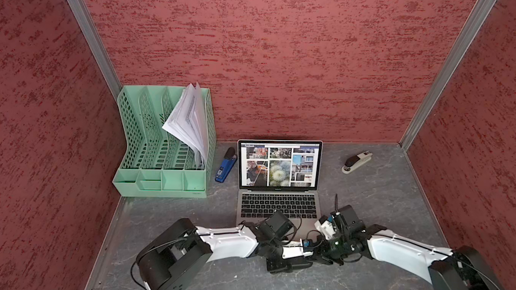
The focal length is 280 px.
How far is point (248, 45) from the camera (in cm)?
92.0
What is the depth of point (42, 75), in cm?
70.4
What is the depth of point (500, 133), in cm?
77.6
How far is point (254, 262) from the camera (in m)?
0.893
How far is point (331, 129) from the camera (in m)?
1.219
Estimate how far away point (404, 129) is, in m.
1.212
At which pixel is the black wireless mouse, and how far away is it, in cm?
(274, 265), 80.4 cm
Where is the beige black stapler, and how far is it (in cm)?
(351, 163), 110.6 cm
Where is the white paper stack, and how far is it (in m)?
(188, 120), 0.894 m
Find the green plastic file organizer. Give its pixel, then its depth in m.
(160, 169), 1.024 m
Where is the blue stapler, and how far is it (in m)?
(230, 158), 1.131 m
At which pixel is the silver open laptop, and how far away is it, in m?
(274, 176), 1.037 m
